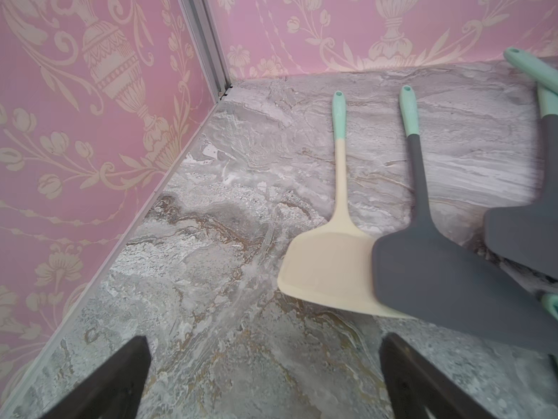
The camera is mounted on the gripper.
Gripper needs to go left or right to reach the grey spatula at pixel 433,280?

Confirmed: right.

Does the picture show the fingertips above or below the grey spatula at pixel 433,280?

In the picture, the fingertips are below the grey spatula at pixel 433,280.

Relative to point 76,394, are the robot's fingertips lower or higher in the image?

The robot's fingertips are higher in the image.

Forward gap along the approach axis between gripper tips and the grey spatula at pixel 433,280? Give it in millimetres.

Estimated 52 millimetres.

